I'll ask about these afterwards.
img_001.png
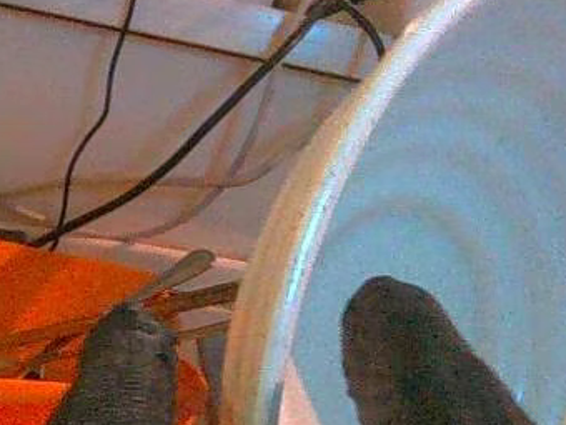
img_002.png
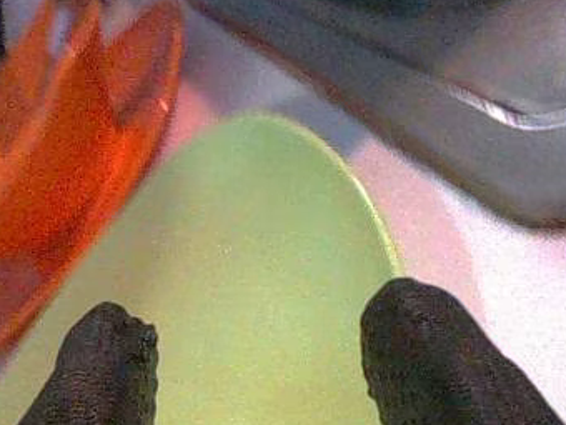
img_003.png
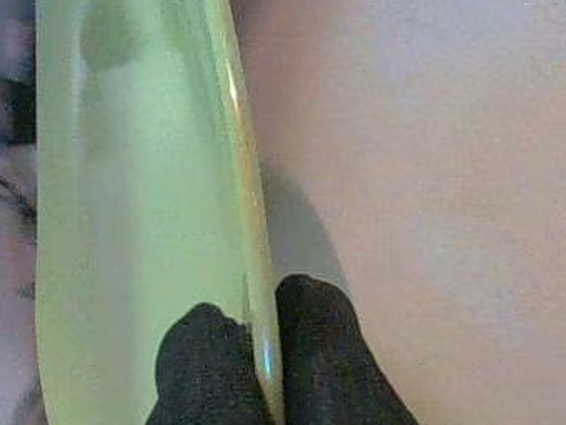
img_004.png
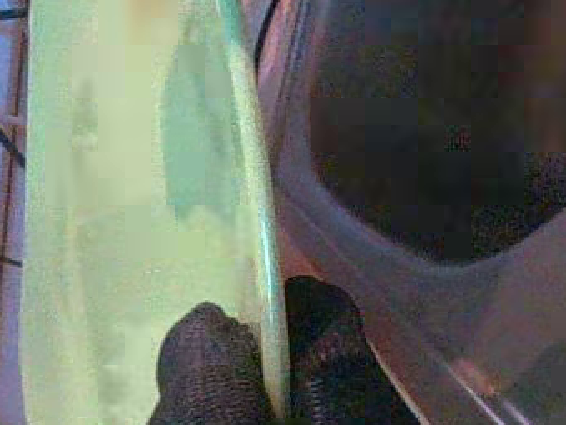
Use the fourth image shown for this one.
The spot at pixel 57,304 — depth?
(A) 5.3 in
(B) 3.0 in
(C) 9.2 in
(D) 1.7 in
(C) 9.2 in
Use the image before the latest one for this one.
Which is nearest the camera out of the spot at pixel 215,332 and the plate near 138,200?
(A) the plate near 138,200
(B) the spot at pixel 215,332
(B) the spot at pixel 215,332
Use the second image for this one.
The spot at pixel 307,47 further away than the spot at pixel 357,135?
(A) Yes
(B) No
(A) Yes
